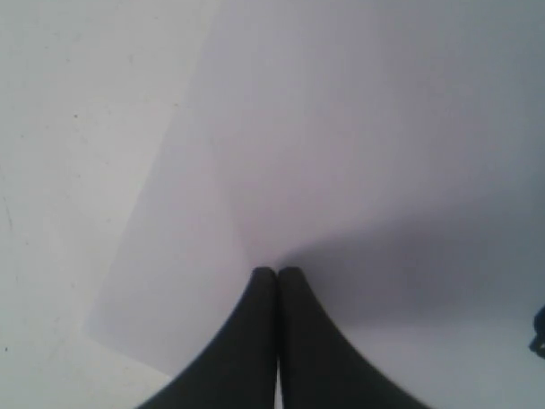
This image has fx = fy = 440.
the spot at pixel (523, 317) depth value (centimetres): 12
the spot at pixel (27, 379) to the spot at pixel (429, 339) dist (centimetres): 11
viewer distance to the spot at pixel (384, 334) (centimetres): 12
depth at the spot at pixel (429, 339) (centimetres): 12
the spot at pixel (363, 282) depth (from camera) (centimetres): 12
